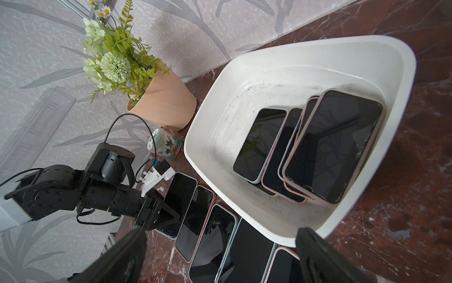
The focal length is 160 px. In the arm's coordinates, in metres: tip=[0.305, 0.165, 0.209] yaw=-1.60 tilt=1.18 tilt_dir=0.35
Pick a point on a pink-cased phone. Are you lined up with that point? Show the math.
Pink-cased phone: at (335, 147)
Going straight down, the gripper lands at: (316, 245)
Error right in the image ≈ 0.065 m
Error up in the image ≈ 0.108 m
Image right, in the arm's axes = (cos(yaw), sin(yaw)) = (cos(-1.60), sin(-1.60)) = (-0.029, -1.000)
Image up, in the arm's axes = (-sin(yaw), cos(yaw)) = (1.000, -0.029)
Move = error right × image right + error up × image up = 0.065 × (-0.029, -1.000) + 0.108 × (1.000, -0.029) = (0.106, -0.068) m
Target = tip + move = (0.305, 0.165) + (0.106, -0.068) = (0.411, 0.097) m
Distance to move = √(0.106² + (-0.068)²) = 0.126 m
Lined up (within 0.02 m)? 0.126 ≥ 0.02, so no
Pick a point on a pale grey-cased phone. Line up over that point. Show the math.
Pale grey-cased phone: at (179, 194)
Going straight down, the gripper lands at: (316, 245)
Error right in the image ≈ -0.333 m
Error up in the image ≈ 0.124 m
Image right, in the arm's axes = (cos(yaw), sin(yaw)) = (cos(-1.60), sin(-1.60)) = (-0.029, -1.000)
Image up, in the arm's axes = (-sin(yaw), cos(yaw)) = (1.000, -0.029)
Move = error right × image right + error up × image up = -0.333 × (-0.029, -1.000) + 0.124 × (1.000, -0.029) = (0.134, 0.329) m
Target = tip + move = (0.305, 0.165) + (0.134, 0.329) = (0.439, 0.494) m
Distance to move = √(0.134² + 0.329²) = 0.355 m
Lined up to begin with (within 0.02 m)? 0.355 ≥ 0.02, so no
